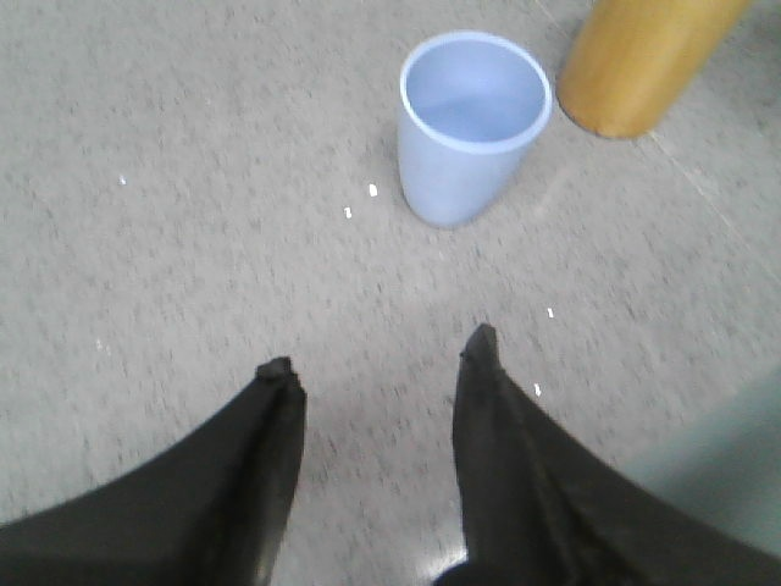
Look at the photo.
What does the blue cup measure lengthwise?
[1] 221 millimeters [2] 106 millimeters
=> 2
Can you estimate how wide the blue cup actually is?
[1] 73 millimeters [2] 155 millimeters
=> 1
